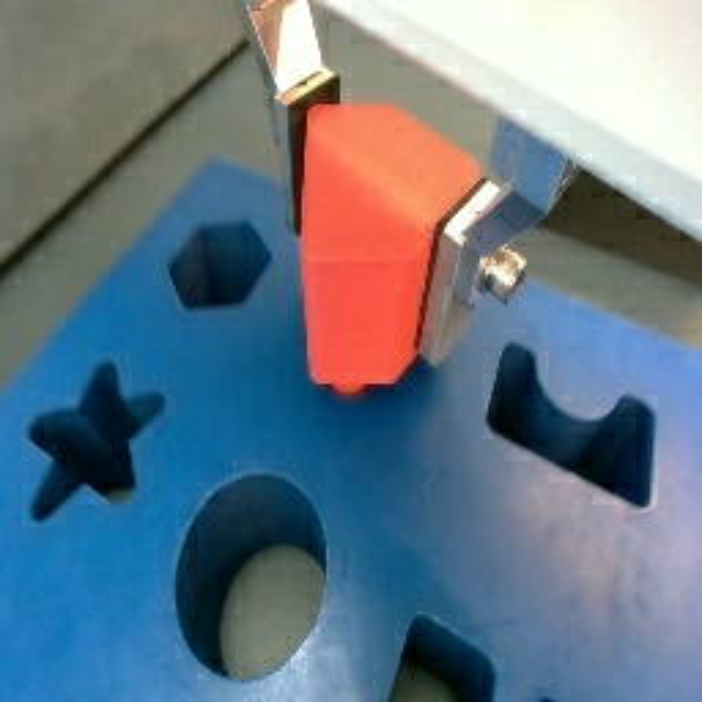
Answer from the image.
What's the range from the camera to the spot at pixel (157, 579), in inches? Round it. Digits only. 5
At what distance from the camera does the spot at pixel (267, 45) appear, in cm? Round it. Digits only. 13
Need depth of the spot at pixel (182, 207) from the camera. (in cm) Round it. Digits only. 20
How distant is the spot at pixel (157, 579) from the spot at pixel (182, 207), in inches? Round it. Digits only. 5
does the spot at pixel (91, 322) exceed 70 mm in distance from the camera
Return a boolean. True
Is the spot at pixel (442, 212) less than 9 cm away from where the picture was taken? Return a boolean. False
